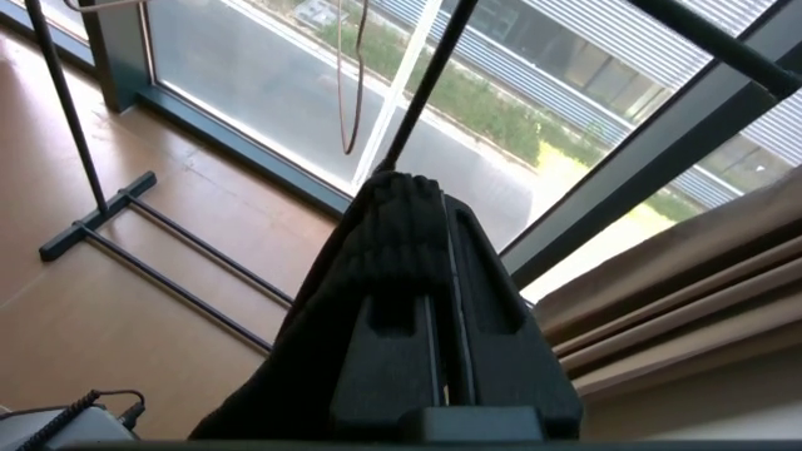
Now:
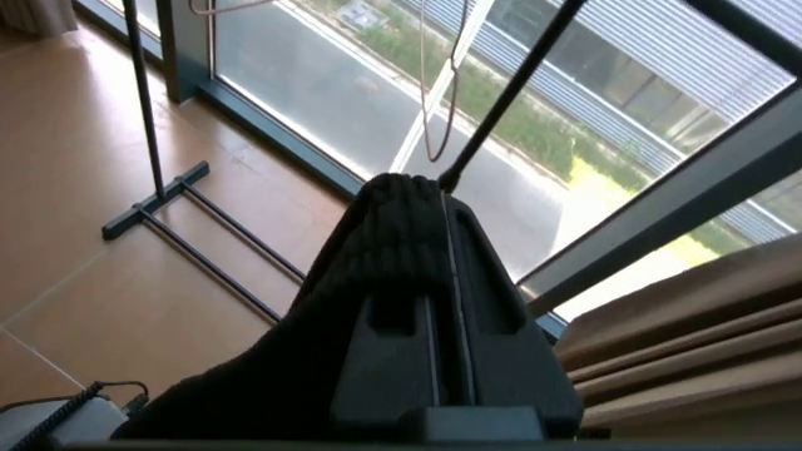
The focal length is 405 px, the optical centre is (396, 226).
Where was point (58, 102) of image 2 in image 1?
out of view
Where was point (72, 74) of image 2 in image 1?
out of view
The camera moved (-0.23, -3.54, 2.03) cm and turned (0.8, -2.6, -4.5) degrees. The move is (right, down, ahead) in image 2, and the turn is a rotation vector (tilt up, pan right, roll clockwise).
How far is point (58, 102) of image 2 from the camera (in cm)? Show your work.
Same point in image 1: out of view, so can't triangulate
Depth by eye ≈ 133.7 cm
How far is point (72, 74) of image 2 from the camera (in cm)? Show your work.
Same point in image 1: out of view, so can't triangulate
Depth by eye ≈ 140.9 cm
